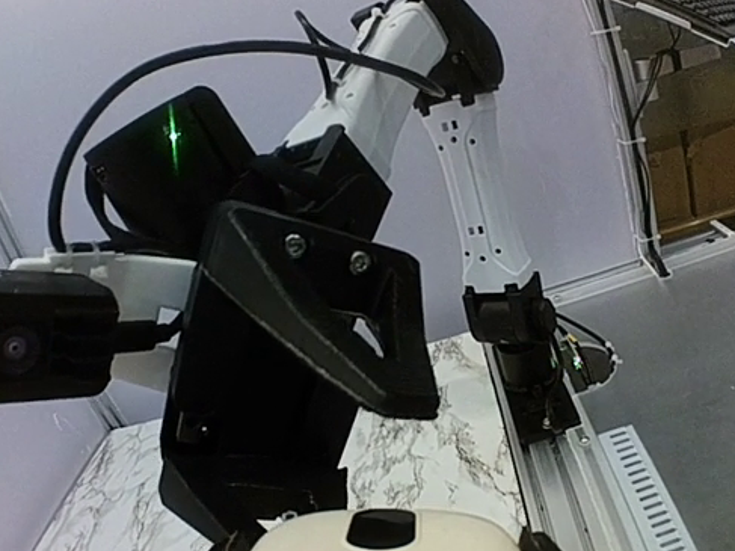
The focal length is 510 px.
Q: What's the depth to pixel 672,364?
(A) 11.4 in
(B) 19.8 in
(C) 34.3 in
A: B
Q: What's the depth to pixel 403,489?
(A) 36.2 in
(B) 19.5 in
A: B
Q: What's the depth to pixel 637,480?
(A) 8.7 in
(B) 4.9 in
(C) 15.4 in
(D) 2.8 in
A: C
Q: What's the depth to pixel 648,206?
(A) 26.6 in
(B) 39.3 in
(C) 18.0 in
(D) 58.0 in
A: A
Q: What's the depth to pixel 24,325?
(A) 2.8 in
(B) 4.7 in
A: B
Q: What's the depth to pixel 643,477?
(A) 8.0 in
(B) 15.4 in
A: B
